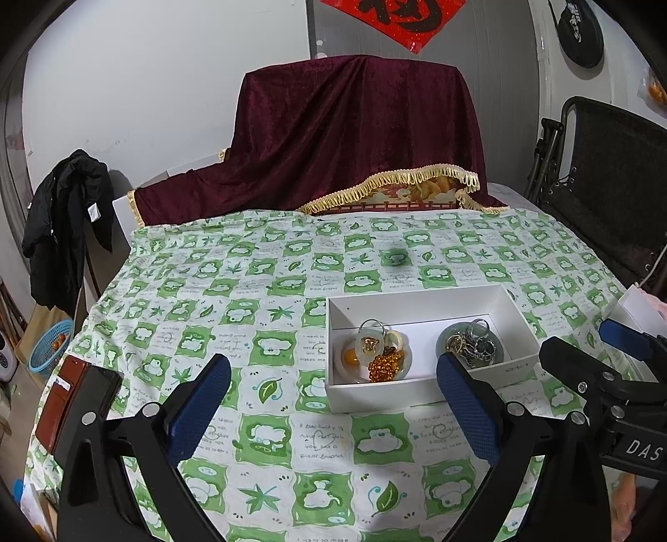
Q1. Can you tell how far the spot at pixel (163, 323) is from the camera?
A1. 0.275 meters

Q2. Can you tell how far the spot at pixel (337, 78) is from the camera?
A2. 0.327 meters

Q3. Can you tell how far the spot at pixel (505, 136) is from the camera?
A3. 0.613 meters

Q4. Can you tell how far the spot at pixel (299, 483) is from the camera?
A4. 0.143 meters

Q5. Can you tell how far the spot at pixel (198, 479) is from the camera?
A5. 0.136 meters

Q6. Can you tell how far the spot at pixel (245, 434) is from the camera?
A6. 0.172 meters

